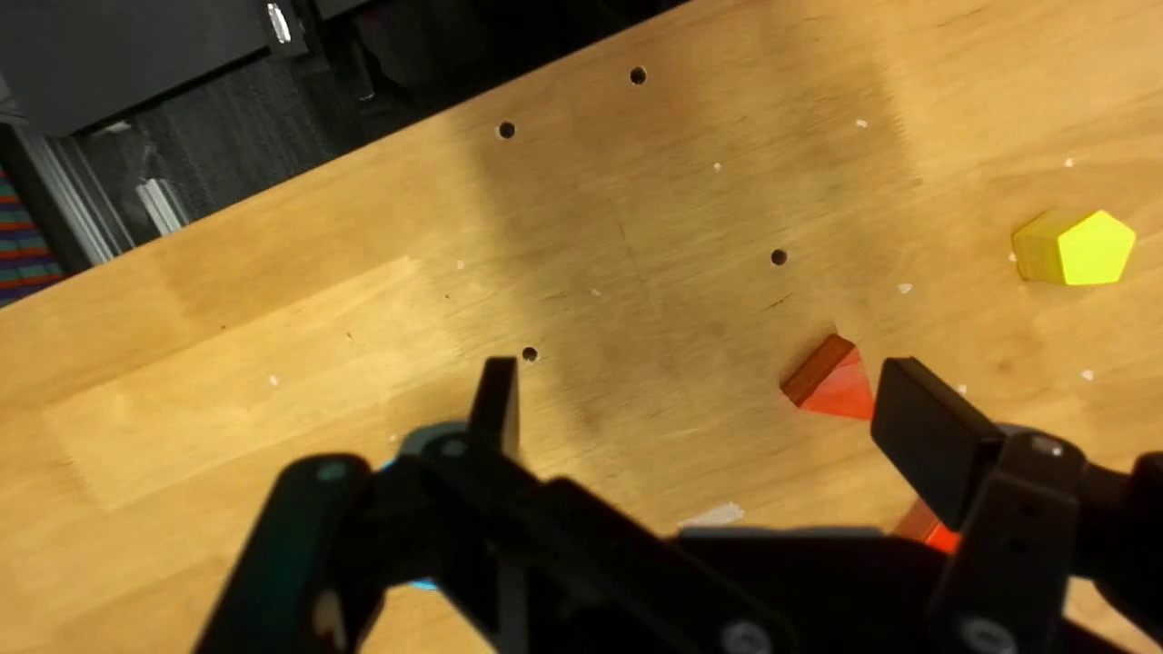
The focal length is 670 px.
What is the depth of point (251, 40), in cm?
38.4
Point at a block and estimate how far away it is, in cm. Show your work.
Pixel: (1072, 246)
Edge pixels: (1073, 284), (1074, 213)
Size in the image = sqrt((1074 - 1073)**2 + (284 - 213)**2) = 71 px
Actual size ~ 3.8 cm
Depth = focal length * actual size / size in the image = 670 * 3.8 / 71 = 35.9 cm
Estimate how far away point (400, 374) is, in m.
0.42
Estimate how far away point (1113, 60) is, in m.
0.37
